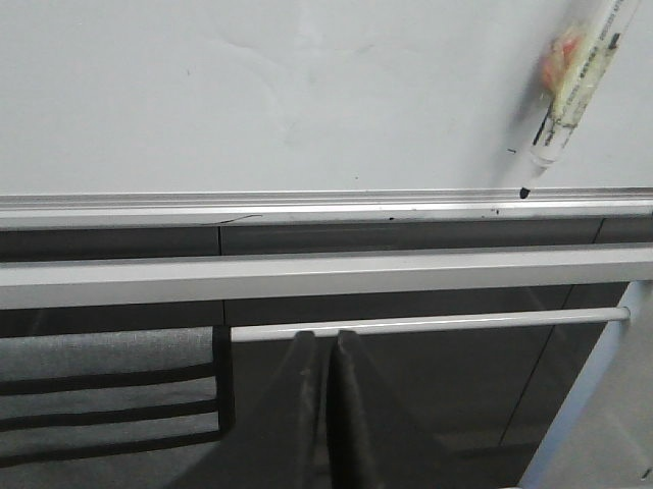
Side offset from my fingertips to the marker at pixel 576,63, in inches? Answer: right by 4.6 in
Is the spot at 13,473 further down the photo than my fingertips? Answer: yes
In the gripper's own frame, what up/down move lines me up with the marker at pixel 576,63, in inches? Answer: up by 2.3 in
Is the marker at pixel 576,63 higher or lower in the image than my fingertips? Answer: higher
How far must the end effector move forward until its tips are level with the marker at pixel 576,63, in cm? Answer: approx. 14.6 cm
